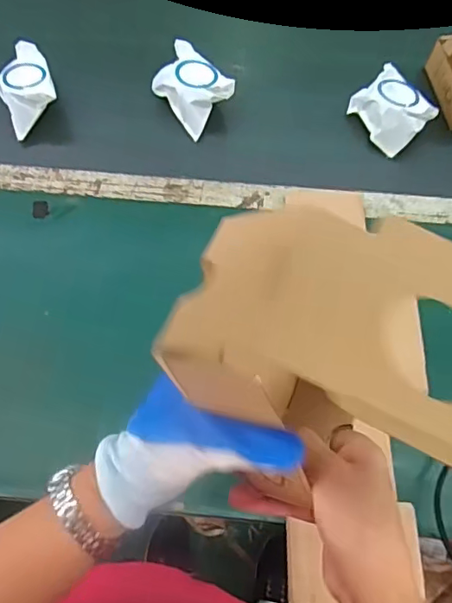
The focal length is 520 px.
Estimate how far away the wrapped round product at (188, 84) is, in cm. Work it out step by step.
Opposite edges: (173, 45), (233, 95)
True size ≈ 10.2 cm
Size in pixels = √((233 - 173)² + (95 - 45)²) = 78 px
Distance = focal length × true size / size in pixels = 520 × 10.2 / 78 = 68.0 cm
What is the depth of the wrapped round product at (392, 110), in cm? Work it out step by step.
Opposite edges: (361, 88), (412, 140)
True size ≈ 9.4 cm
Size in pixels = √((412 - 361)² + (140 - 88)²) = 73 px
Distance = focal length × true size / size in pixels = 520 × 9.4 / 73 = 67.0 cm
